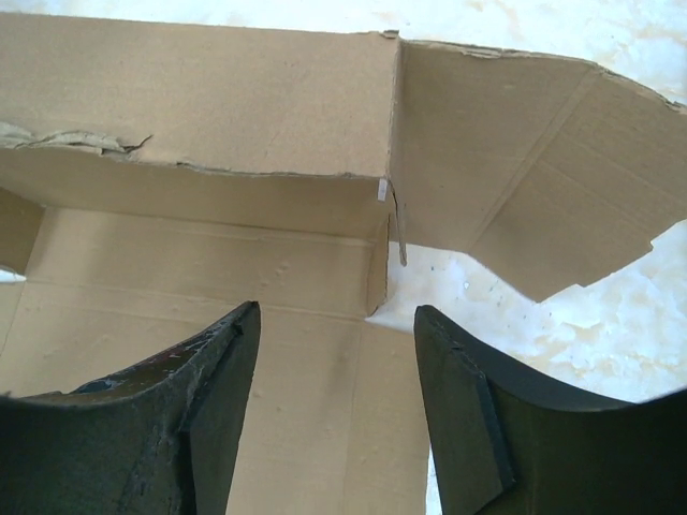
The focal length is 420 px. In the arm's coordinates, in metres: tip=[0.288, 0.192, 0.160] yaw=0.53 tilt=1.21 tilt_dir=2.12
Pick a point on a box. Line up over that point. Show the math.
Box: at (230, 133)
Spot straight below the gripper: (343, 361)
Offset right in the image ≈ -0.028 m
Offset up in the image ≈ 0.045 m
Image right, in the arm's axes = (cos(yaw), sin(yaw)) = (cos(0.53), sin(0.53)) = (0.863, 0.506)
Image up, in the arm's axes = (-sin(yaw), cos(yaw)) = (-0.506, 0.863)
Move = offset right × image right + offset up × image up = -0.028 × (0.863, 0.506) + 0.045 × (-0.506, 0.863) = (-0.047, 0.025) m
New position = tip + move = (0.288, 0.192) + (-0.047, 0.025) = (0.241, 0.217) m
Distance to move = √((-0.047)² + 0.025²) = 0.053 m
Lined up already (within 0.02 m)? 0.053 ≥ 0.02, so no
